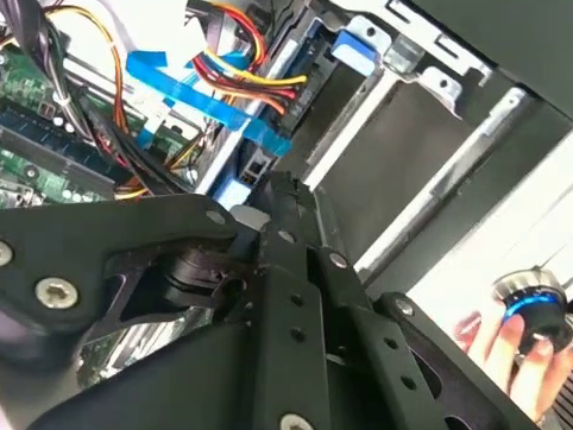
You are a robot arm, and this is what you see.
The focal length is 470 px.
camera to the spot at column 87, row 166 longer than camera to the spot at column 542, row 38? yes
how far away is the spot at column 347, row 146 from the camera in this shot 367 millimeters
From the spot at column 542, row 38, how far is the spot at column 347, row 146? 205 millimeters
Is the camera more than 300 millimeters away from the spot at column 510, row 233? yes
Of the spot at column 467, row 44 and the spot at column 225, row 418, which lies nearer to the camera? the spot at column 225, row 418
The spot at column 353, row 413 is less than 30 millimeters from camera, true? no
